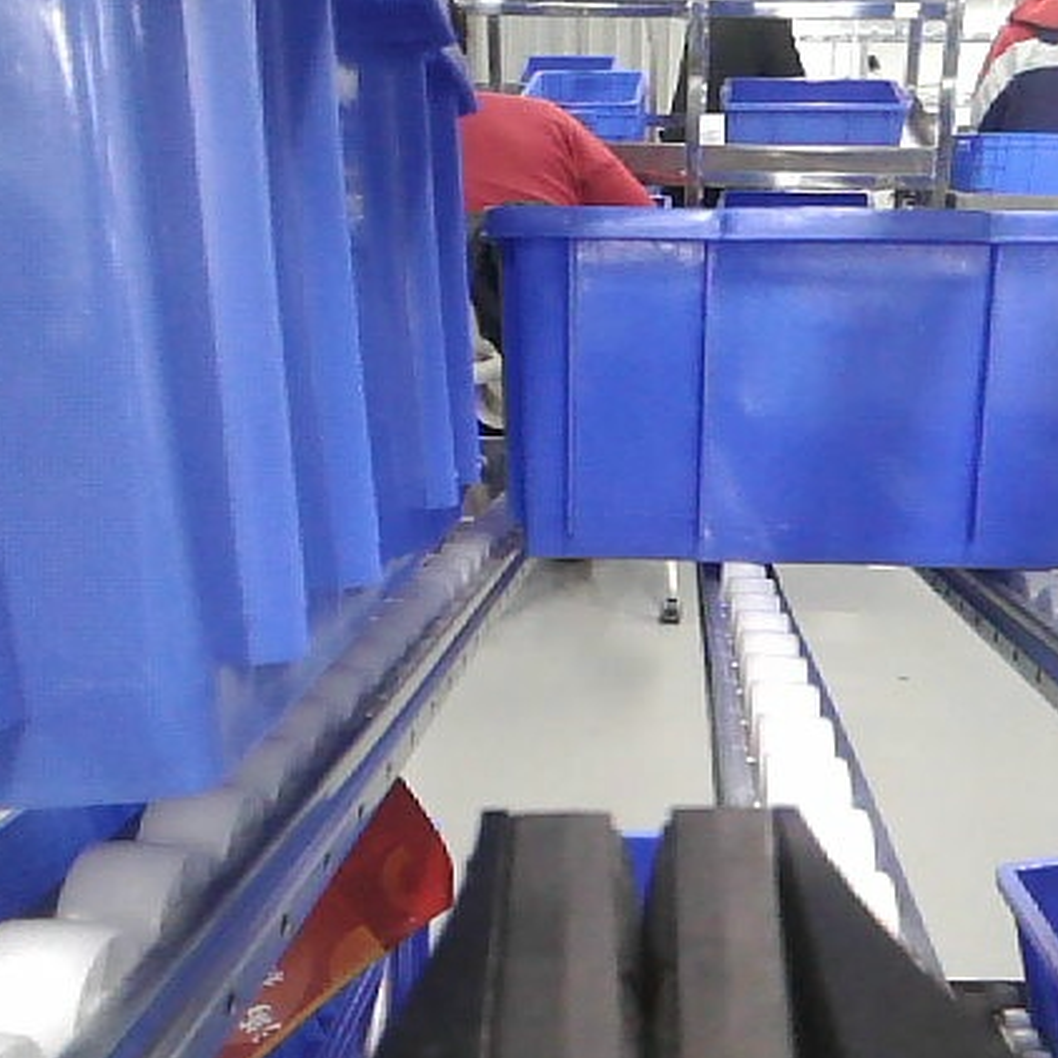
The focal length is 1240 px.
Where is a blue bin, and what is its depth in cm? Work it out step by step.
Pixel: (801, 384)
Opposite edges: (850, 561), (857, 212)
Size in the image = √((857 − 850)² + (561 − 212)²) = 349 px
True size ≈ 16.9 cm
Distance from the camera = focal length × true size / size in the image = 1240 × 16.9 / 349 = 60.0 cm
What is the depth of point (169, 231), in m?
0.234
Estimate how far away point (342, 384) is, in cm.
35.8
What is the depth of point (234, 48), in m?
0.240
